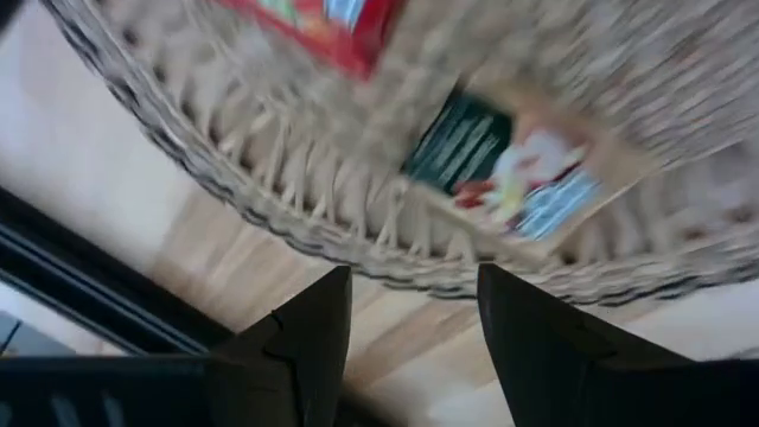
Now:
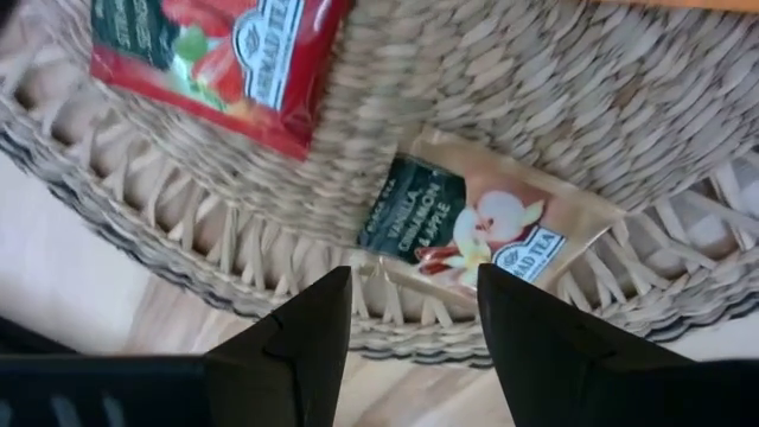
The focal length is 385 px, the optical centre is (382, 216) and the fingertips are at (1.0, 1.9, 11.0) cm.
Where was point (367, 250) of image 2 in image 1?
[409, 178]
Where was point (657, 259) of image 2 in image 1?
[683, 215]
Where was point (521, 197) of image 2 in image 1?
[566, 140]
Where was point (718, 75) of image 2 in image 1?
out of view
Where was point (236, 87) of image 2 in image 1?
[315, 0]
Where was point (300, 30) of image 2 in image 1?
out of view
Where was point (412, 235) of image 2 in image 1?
[456, 166]
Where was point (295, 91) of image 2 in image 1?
[373, 8]
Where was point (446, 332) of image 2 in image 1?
[467, 268]
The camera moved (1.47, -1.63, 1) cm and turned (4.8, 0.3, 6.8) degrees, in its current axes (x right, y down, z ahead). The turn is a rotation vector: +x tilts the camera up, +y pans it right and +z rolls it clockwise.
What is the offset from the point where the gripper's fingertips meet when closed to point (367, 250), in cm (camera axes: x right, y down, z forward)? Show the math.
In image 1: (409, 178)
Lens distortion: small
Corrected for the turn = (409, 178) rotated by (-4.8, -0.3, -6.8) degrees = (404, 208)
Shift in y = 208 - 250 = -42 px
Pixels from centre = 208 - 216 = -8 px
Depth = (focal length * move down - pixels from centre * move ahead) / shift = (385 * (-1.63) - (-8) * 1) / (-42) = (-627.55 - (-8)) / (-42) = -619.55 / (-42) = 14.8 cm
Right of the camera = (x - centre x) * depth / focal length = (367 - 382) * 14.8 / 385 = -0.6 cm
Down from the camera = (y - centre y) * depth / focal length = (250 - 216) * 14.8 / 385 = 1.3 cm
Offset = (right, down, depth) - fingertips = (-0.6, 1.3, 14.8) - (1.0, 1.9, 11.0) = (-1.6, -0.6, 3.8) cm
If I closed now, would that point be between the fingertips? no
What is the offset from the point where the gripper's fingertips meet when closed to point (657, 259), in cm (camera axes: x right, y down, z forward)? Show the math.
In image 1: (683, 215)
Lens distortion: small
Corrected for the turn = (683, 215) rotated by (-4.8, -0.3, -6.8) degrees = (679, 212)
Shift in y = 212 - 259 = -47 px
Pixels from centre = 212 - 216 = -4 px
Depth = (focal length * move down - pixels from centre * move ahead) / shift = (385 * (-1.63) - (-4) * 1) / (-47) = (-627.55 - (-4)) / (-47) = -623.55 / (-47) = 13.3 cm
Right of the camera = (x - centre x) * depth / focal length = (657 - 382) * 13.3 / 385 = 9.5 cm
Down from the camera = (y - centre y) * depth / focal length = (259 - 216) * 13.3 / 385 = 1.5 cm
Offset = (right, down, depth) - fingertips = (9.5, 1.5, 13.3) - (1.0, 1.9, 11.0) = (8.5, -0.4, 2.3) cm
If I closed now, would that point be between the fingertips? no
